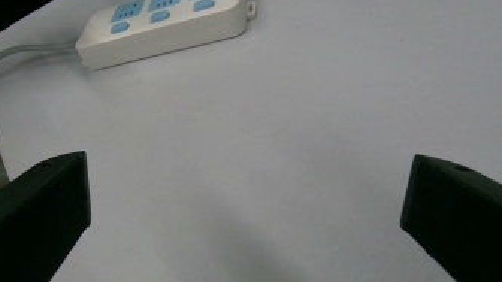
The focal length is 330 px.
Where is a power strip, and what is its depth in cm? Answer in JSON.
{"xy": [194, 14], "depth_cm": 27.5}
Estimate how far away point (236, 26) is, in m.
0.277
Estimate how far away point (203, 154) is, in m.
0.212
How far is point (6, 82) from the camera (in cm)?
37.5
